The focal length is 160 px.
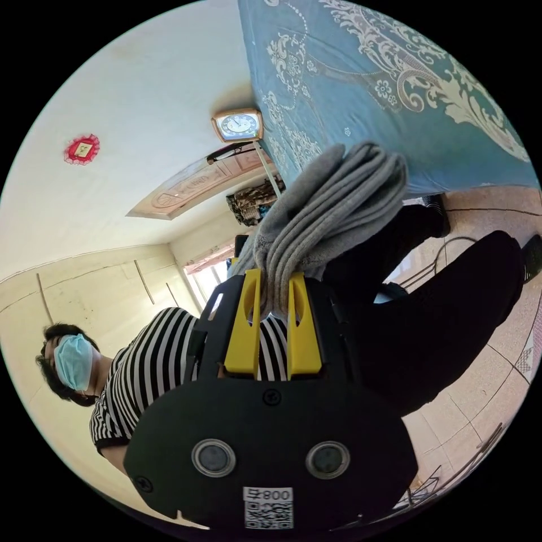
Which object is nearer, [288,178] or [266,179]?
[288,178]

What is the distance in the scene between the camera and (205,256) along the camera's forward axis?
346.4 centimetres

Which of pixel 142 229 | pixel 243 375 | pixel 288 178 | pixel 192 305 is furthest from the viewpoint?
pixel 192 305

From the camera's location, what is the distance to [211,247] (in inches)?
137.02

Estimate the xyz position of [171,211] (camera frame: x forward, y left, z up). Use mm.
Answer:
(2227, 1692, 1080)

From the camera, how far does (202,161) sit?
132.1cm

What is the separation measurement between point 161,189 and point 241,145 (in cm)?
105.1

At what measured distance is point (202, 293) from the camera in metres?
3.888

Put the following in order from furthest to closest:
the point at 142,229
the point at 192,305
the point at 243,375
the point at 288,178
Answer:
the point at 192,305, the point at 142,229, the point at 288,178, the point at 243,375

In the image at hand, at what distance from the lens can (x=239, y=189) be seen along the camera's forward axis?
241.3 centimetres

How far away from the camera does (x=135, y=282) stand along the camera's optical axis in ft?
7.357

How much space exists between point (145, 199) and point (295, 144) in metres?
1.862

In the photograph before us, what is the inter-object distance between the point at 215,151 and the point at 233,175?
903 millimetres

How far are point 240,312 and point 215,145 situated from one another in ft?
5.429

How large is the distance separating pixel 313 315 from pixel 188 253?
159.59 inches

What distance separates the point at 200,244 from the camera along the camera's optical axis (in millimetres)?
3466

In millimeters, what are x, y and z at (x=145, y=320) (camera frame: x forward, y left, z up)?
(2213, 2261, -804)

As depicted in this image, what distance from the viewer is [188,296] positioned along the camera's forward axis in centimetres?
370.2

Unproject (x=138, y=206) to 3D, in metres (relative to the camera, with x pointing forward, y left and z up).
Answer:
(1.472, 1.706, 0.875)

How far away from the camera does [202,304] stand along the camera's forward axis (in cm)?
394.4

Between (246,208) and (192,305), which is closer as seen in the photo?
(246,208)

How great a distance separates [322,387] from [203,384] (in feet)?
0.141
